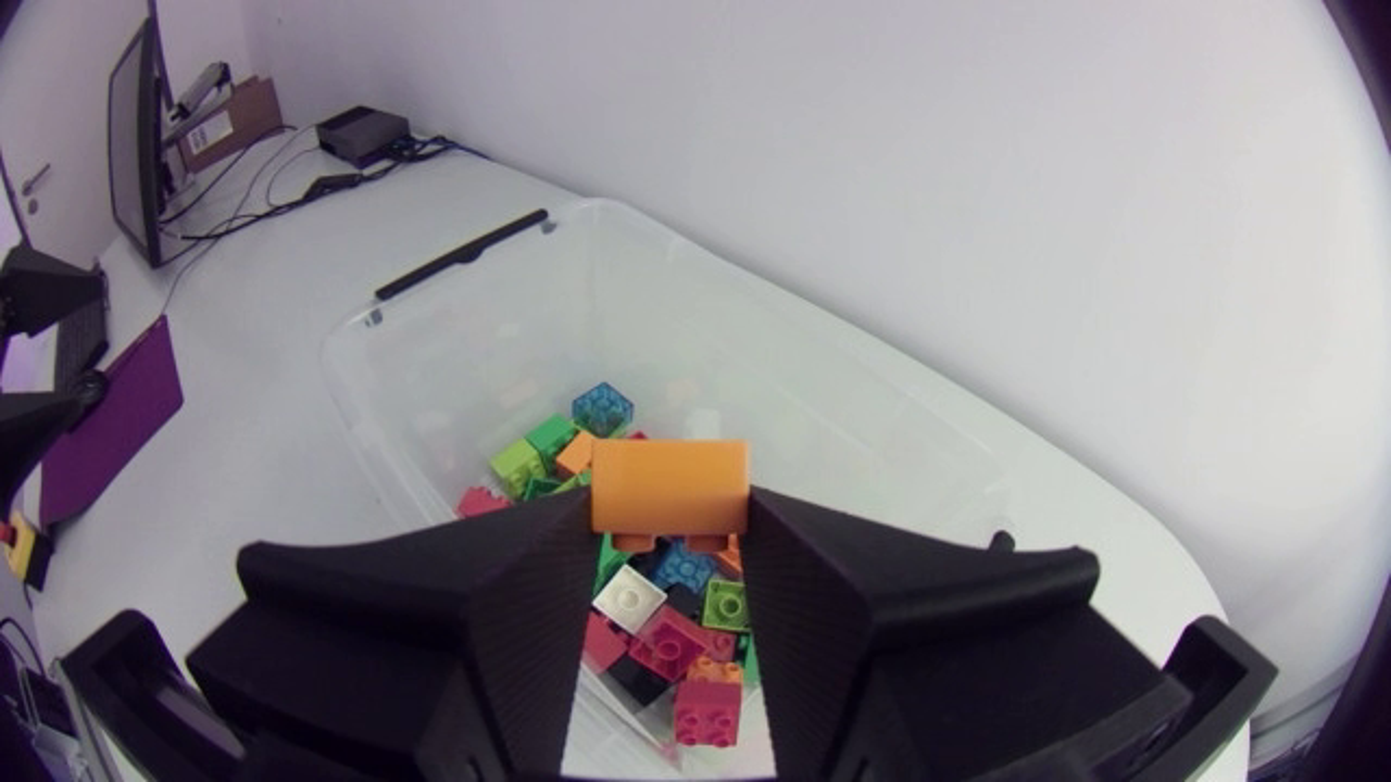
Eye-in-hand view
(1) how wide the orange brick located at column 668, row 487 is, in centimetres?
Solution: Somewhere near 1.8 centimetres.
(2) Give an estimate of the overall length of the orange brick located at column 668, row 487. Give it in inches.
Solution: around 1.2 inches
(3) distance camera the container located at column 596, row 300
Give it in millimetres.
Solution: Around 305 millimetres.
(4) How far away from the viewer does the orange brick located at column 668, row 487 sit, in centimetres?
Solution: It's 9.2 centimetres away.
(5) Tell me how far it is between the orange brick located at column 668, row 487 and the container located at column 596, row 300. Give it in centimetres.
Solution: 22.7 centimetres
